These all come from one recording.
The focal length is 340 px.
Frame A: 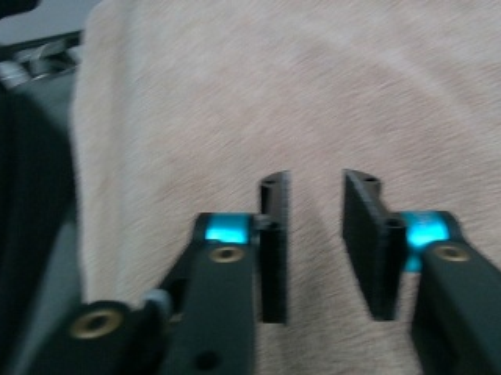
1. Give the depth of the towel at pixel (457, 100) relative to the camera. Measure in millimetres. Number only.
168
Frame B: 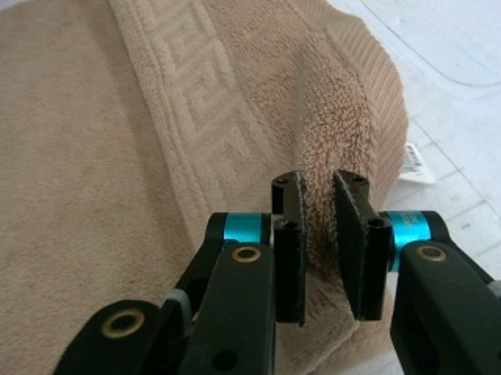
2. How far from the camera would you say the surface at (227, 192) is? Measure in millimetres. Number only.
158
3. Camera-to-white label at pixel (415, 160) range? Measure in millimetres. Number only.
172
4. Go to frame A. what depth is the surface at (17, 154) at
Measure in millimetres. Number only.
238
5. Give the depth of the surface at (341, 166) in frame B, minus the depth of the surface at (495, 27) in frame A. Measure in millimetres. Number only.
-75
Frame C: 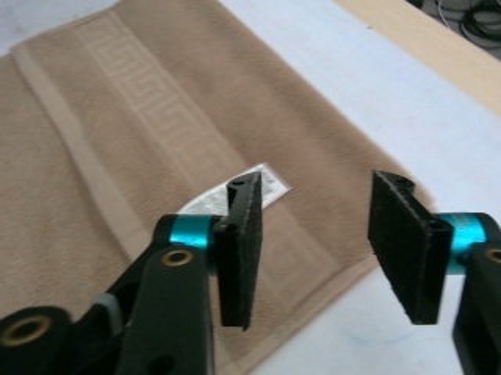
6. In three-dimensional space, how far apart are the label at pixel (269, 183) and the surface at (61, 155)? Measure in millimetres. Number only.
162
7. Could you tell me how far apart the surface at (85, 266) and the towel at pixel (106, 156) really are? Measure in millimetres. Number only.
84
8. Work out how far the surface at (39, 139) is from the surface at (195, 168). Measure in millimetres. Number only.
130
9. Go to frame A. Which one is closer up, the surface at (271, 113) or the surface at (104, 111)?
surface at (271, 113)
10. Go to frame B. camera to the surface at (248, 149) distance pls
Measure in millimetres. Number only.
160
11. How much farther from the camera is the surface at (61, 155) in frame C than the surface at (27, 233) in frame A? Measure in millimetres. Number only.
56
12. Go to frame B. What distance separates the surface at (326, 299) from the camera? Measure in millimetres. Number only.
98
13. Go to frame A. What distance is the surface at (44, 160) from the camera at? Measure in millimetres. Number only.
252
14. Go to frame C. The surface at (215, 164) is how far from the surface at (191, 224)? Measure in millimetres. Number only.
174
